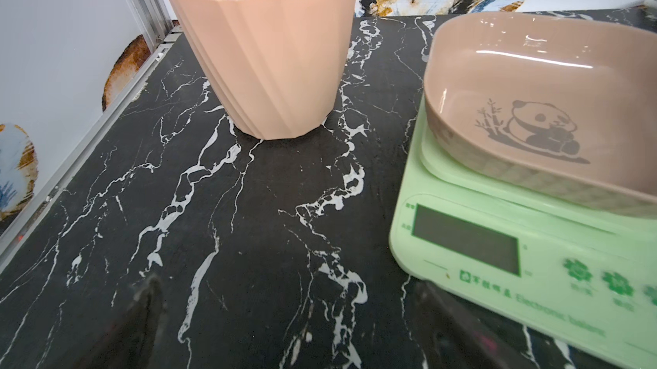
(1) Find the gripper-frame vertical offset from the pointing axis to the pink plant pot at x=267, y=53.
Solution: up 2.5 in
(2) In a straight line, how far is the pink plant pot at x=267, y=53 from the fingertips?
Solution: 4.7 in
